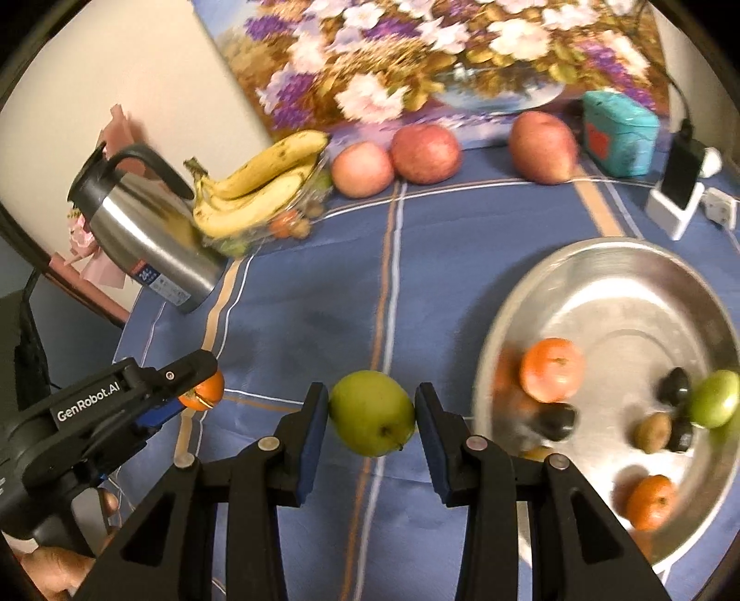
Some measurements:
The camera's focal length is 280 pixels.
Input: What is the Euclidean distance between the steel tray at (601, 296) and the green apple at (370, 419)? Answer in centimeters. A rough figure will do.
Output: 19cm or so.
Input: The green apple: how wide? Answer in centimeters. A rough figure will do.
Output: Looks like 3cm.
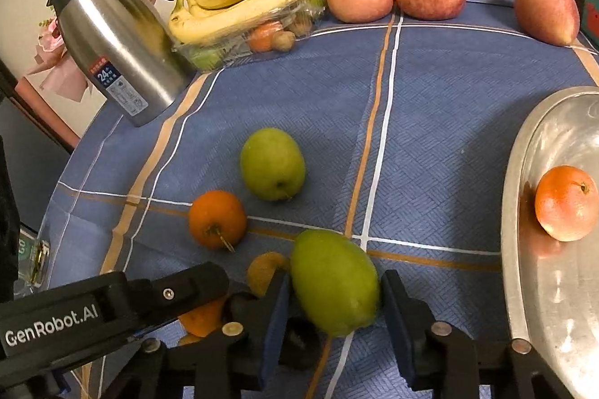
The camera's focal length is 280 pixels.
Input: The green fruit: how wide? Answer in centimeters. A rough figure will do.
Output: Looks like 4cm.
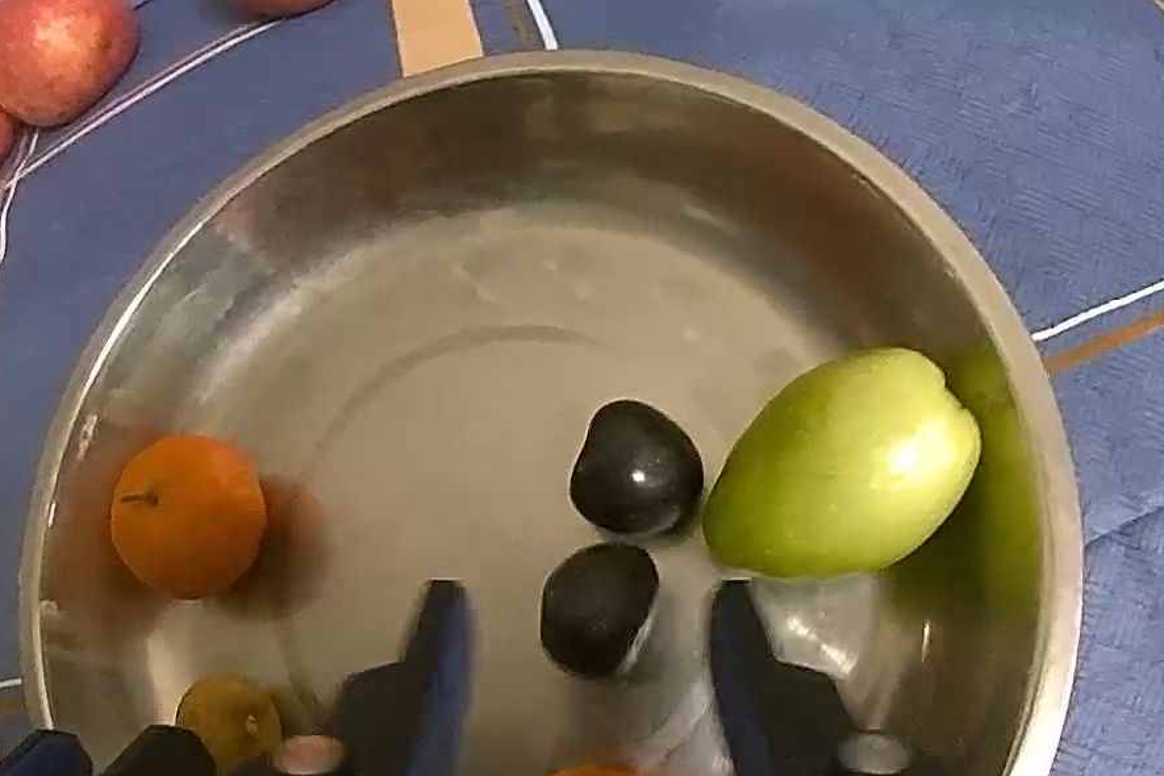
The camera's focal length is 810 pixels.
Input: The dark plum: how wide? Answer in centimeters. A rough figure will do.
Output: Looks like 2cm.
